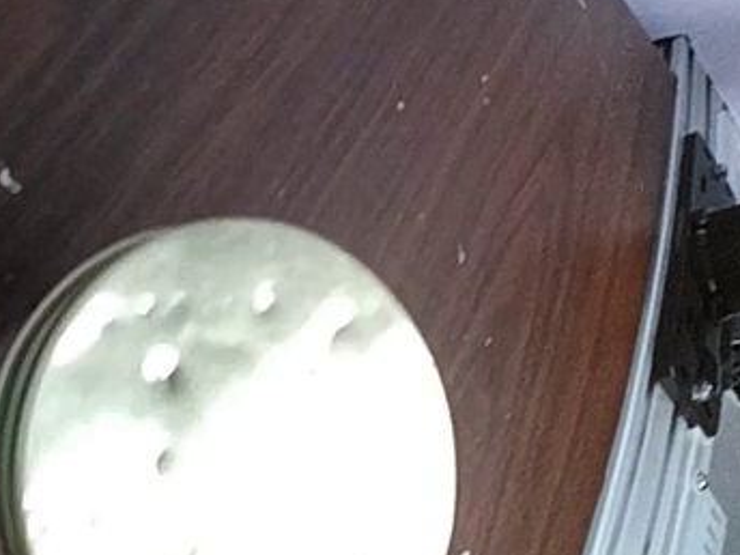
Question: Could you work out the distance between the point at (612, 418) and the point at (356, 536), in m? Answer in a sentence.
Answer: The 3D distance between the point at (612, 418) and the point at (356, 536) comes to 0.226 m.

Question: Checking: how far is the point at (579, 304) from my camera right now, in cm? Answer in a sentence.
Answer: Along the camera's viewing axis, the point at (579, 304) is 30.8 cm out.

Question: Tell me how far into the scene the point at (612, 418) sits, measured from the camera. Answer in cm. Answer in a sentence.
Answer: Relative to the camera, the point at (612, 418) sits at a depth of 30.8 cm.

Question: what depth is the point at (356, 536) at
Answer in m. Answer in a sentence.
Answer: The point at (356, 536) sits 0.112 m from the camera.

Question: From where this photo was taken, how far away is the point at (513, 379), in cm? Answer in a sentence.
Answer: The distance from the camera to the point at (513, 379) is 26.4 cm.

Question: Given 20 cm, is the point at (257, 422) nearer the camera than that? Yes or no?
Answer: Yes.

